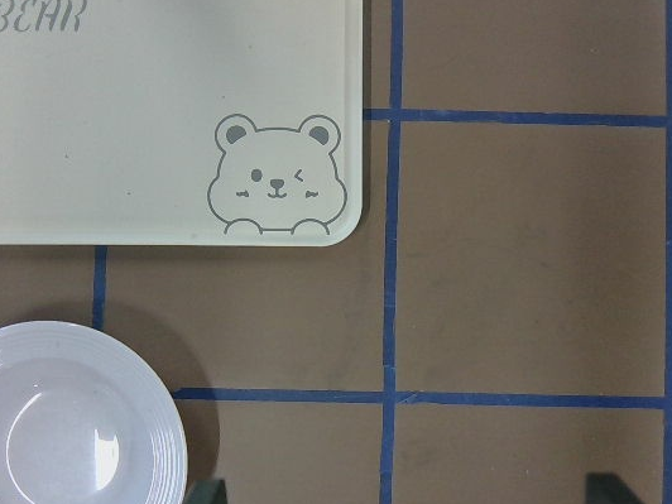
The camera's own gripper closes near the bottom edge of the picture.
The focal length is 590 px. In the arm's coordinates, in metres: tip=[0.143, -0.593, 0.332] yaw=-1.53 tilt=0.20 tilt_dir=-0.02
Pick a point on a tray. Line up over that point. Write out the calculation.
Tray: at (133, 108)
Going straight down, the gripper lands at: (370, 380)
Offset right in the picture ≈ -0.197 m
Offset up in the picture ≈ 0.235 m
Picture right, in the arm's axes = (cos(yaw), sin(yaw)) = (cos(-1.53), sin(-1.53)) = (0.041, -0.999)
Picture up, in the arm's axes = (-sin(yaw), cos(yaw)) = (0.999, 0.041)
Move = offset right × picture right + offset up × picture up = -0.197 × (0.041, -0.999) + 0.235 × (0.999, 0.041) = (0.227, 0.206) m
Goal = tip + move = (0.143, -0.593) + (0.227, 0.206) = (0.370, -0.387) m
Distance to move = √(0.227² + 0.206²) = 0.307 m
Lined up already (within 0.02 m)? 0.307 ≥ 0.02, so no
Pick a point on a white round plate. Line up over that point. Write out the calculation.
White round plate: at (71, 455)
Going straight down, the gripper lands at: (370, 380)
Offset right in the picture ≈ -0.249 m
Offset up in the picture ≈ -0.056 m
Picture right, in the arm's axes = (cos(yaw), sin(yaw)) = (cos(-1.53), sin(-1.53)) = (0.041, -0.999)
Picture up, in the arm's axes = (-sin(yaw), cos(yaw)) = (0.999, 0.041)
Move = offset right × picture right + offset up × picture up = -0.249 × (0.041, -0.999) + (-0.056) × (0.999, 0.041) = (-0.066, 0.246) m
Goal = tip + move = (0.143, -0.593) + (-0.066, 0.246) = (0.077, -0.347) m
Distance to move = √((-0.066)² + 0.246²) = 0.255 m
Lined up already (within 0.02 m)? 0.255 ≥ 0.02, so no
